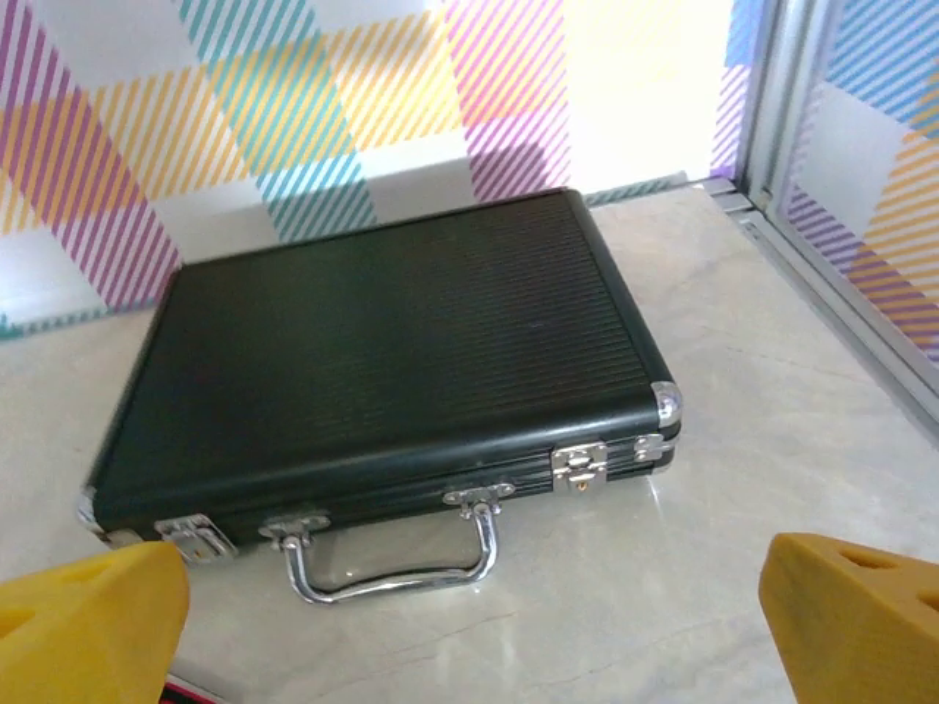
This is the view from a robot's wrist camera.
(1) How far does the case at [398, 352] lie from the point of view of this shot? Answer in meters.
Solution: That's 0.31 meters.
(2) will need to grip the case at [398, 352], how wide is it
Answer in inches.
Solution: Around 11 inches across.
